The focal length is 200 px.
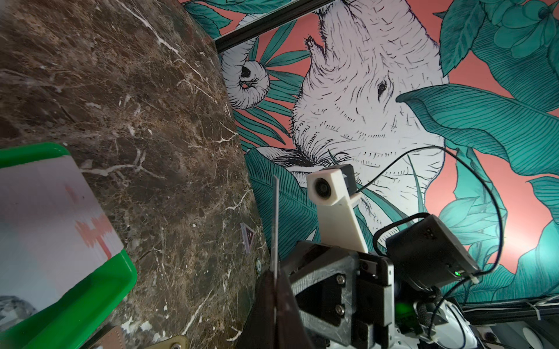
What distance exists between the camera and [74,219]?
0.148 m

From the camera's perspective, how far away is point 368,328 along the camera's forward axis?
0.497ft

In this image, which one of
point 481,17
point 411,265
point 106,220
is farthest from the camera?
point 481,17

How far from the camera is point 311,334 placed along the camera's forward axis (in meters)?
0.147

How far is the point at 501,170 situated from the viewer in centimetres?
55.4

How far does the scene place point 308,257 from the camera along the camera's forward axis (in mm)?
188

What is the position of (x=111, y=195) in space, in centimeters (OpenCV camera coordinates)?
(-18.2, 2.8, 22.1)

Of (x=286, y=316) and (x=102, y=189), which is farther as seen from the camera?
(x=102, y=189)

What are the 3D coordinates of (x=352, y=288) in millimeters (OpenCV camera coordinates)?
(65, 93, 162)

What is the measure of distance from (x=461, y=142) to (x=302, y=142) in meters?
0.463

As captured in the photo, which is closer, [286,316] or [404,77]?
[286,316]

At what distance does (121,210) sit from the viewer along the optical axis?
0.747 ft

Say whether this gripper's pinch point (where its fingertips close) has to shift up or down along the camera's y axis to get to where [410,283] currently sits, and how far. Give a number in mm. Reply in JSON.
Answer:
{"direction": "down", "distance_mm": 60}

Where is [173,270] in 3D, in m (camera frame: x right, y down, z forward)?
(-0.141, 0.134, 0.276)

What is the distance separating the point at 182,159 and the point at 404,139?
2.055ft

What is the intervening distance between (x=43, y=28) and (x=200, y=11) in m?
0.474

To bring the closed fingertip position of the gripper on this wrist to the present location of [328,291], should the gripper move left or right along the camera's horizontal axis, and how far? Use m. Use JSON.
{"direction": "right", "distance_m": 0.047}

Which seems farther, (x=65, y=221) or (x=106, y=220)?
(x=106, y=220)

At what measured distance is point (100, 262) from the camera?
158mm

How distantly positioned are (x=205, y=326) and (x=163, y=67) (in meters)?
0.420

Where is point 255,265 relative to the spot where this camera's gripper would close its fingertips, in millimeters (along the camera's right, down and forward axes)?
(-48, 193, 432)

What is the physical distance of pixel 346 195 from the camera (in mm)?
188

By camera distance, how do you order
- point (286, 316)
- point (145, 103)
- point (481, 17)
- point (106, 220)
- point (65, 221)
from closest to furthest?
1. point (286, 316)
2. point (65, 221)
3. point (106, 220)
4. point (145, 103)
5. point (481, 17)

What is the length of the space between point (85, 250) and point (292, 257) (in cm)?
16.6

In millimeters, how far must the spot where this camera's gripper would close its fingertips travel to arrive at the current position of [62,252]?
154

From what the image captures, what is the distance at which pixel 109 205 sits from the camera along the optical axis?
215 millimetres

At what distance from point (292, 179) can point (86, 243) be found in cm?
58.4
